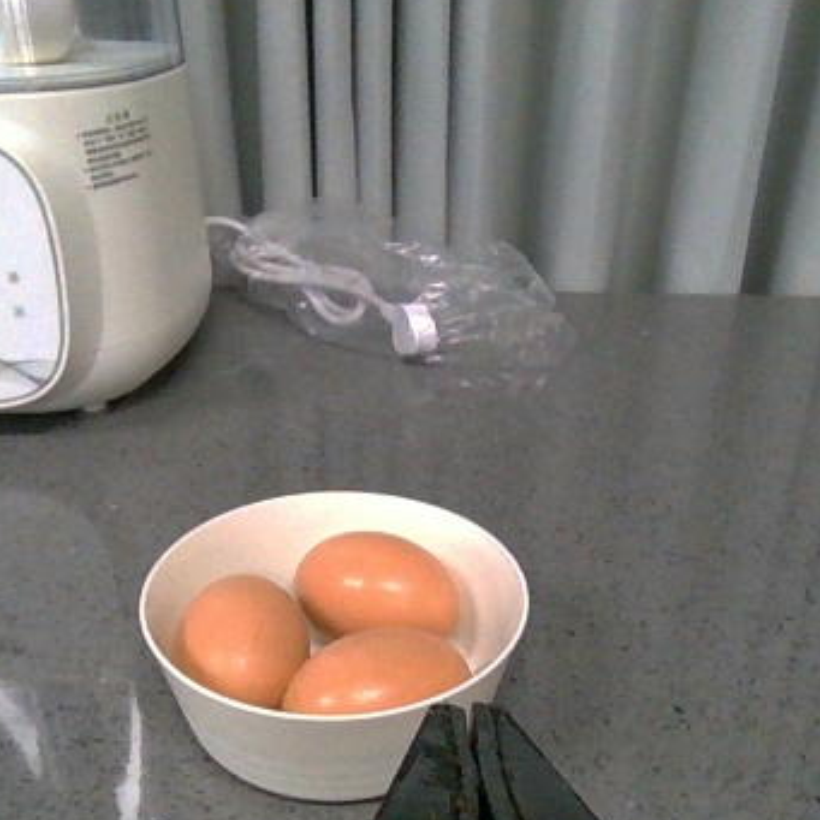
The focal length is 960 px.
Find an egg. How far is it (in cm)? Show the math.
Location: (371, 672)
Opposite edges: (288, 682), (462, 658)
Size in the image = √((462 - 288)² + (682 - 658)²) = 176 px
Physical size ≈ 5.1 cm
Depth = focal length · physical size / size in the image = 960 · 5.1 / 176 = 27.8 cm
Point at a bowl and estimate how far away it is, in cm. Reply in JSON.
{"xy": [296, 756], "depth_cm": 26.0}
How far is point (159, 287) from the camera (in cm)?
49.8
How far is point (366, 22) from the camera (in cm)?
61.8
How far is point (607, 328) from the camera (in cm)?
64.3
